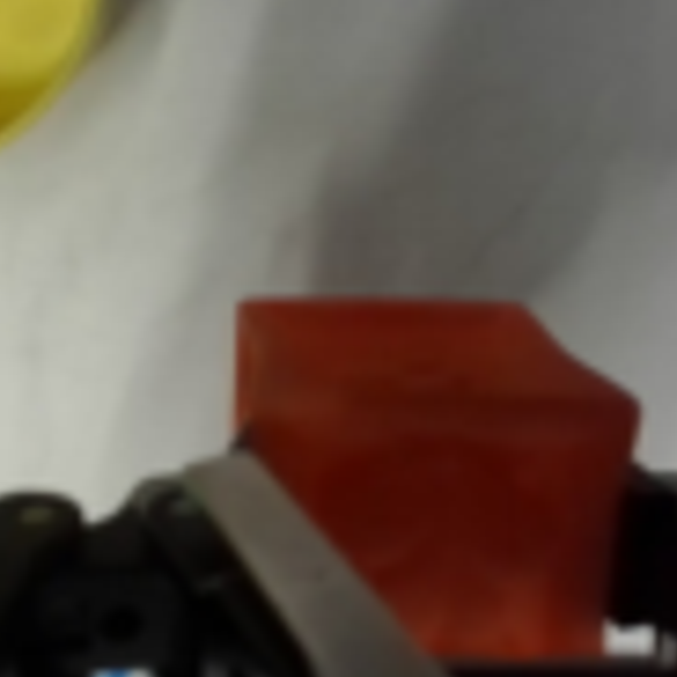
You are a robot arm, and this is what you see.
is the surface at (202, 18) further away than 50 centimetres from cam no
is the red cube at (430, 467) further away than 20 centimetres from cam no
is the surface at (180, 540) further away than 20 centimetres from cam no
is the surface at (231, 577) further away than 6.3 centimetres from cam yes
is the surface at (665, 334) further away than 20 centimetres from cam yes
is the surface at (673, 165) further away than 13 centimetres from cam yes
